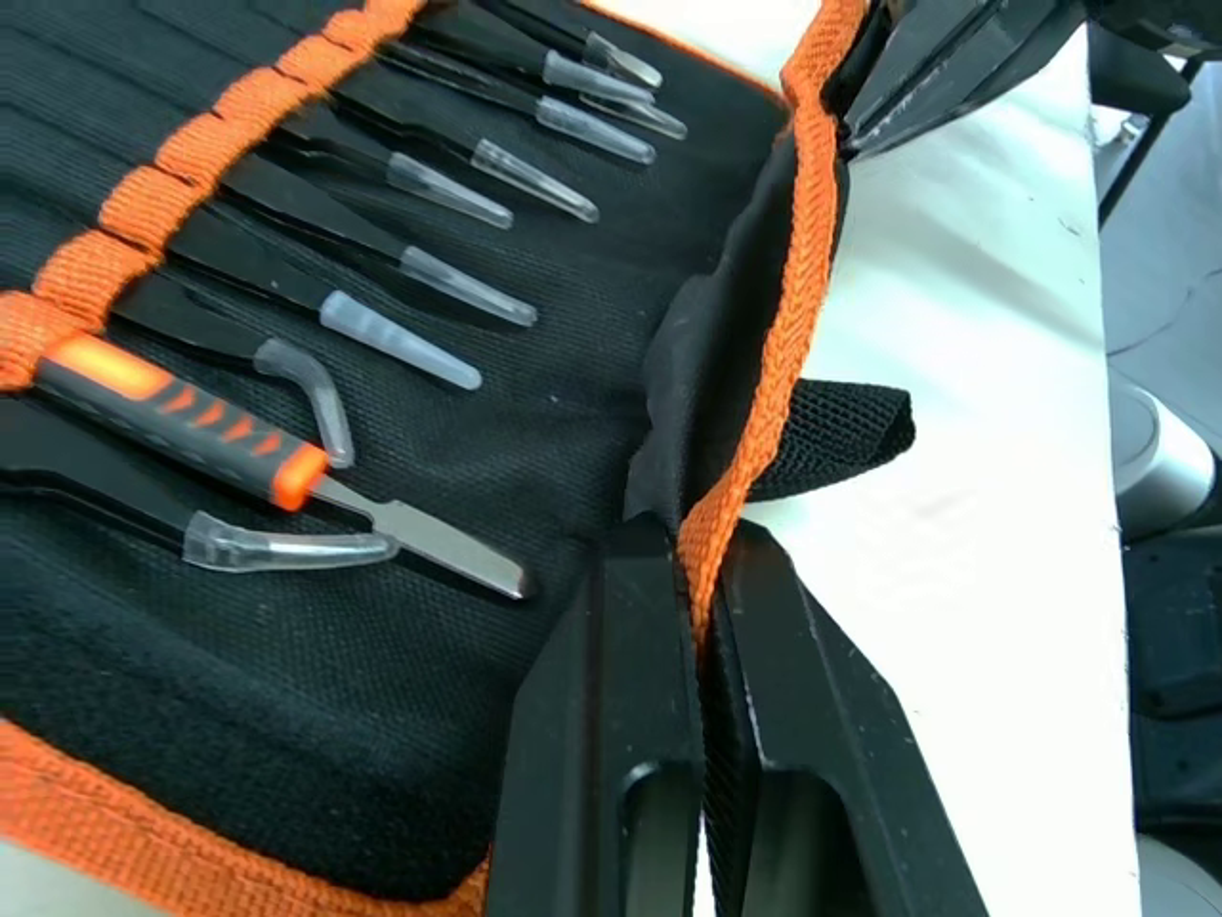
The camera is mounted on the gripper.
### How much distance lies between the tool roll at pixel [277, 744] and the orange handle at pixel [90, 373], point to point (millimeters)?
Around 57 millimeters.

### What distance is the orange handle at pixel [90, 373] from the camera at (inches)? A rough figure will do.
It's 4 inches away.

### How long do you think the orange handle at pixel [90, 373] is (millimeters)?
Best guess, 40 millimeters.

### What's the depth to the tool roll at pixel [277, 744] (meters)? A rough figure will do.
It's 0.08 meters away.

